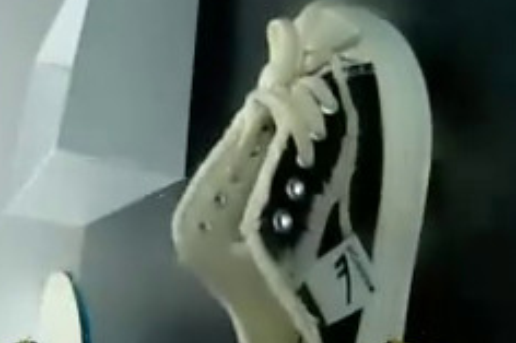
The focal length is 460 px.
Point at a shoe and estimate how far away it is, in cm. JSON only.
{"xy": [296, 221], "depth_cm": 21.1}
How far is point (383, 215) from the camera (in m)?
0.225
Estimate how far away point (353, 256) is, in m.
0.215
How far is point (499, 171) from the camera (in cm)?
20.0
